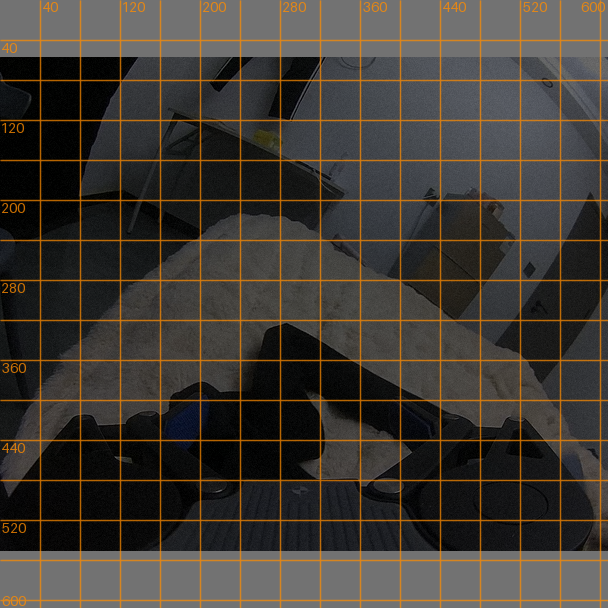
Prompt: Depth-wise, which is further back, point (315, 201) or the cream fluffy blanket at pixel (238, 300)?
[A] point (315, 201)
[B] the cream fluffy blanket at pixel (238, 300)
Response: A

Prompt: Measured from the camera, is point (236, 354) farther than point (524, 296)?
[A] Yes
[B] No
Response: B

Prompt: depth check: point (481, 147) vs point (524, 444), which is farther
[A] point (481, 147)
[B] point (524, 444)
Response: A

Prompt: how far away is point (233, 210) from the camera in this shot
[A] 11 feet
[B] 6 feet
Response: B

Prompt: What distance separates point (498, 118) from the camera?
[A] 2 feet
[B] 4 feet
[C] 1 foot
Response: B

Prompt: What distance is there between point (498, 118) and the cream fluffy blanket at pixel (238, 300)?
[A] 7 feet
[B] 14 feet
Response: A

